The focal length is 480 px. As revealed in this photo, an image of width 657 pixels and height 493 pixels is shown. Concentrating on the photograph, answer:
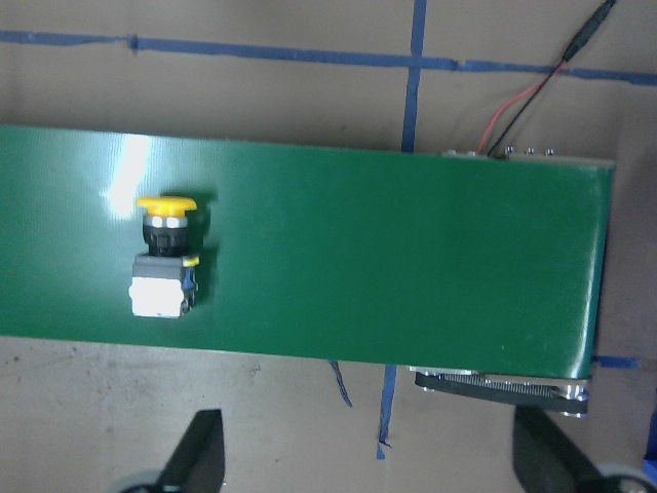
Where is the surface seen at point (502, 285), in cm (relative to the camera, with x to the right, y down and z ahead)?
(12.2, 2.7, 34.0)

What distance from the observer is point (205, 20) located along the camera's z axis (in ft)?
1.291

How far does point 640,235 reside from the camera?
40.5 centimetres

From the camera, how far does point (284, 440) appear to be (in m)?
0.425

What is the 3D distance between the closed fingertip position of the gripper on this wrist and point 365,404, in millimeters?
274

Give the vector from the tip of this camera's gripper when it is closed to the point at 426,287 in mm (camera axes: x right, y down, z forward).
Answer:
(57, -29, 180)

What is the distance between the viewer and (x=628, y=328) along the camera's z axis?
412mm

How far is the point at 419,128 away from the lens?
1.307ft

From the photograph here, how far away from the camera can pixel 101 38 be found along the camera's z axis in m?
0.395

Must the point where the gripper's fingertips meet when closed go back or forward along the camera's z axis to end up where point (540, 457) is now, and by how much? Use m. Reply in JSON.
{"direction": "back", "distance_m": 0.034}

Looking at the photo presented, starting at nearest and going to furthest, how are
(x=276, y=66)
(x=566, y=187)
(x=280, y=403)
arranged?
1. (x=566, y=187)
2. (x=276, y=66)
3. (x=280, y=403)

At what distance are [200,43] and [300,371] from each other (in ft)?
0.951

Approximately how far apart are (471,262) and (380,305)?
2.82 inches

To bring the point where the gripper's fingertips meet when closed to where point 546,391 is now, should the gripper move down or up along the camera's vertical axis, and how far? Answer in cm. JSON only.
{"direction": "down", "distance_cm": 4.8}

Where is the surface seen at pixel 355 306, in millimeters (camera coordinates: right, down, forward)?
(18, 43, 342)

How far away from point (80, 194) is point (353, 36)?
0.245 metres

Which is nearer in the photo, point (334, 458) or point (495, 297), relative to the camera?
point (495, 297)

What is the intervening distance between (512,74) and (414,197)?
15.4 centimetres

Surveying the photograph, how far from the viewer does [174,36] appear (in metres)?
0.395

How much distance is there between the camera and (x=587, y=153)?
40.0 cm

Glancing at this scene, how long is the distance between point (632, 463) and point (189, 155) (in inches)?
18.05

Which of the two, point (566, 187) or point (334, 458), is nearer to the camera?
point (566, 187)

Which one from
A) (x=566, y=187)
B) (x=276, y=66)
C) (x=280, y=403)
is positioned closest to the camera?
(x=566, y=187)

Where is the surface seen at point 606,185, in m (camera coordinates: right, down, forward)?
(0.192, -0.043, 0.333)

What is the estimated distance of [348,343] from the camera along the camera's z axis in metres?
0.344

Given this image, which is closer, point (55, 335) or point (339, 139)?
point (55, 335)

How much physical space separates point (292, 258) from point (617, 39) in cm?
32.4
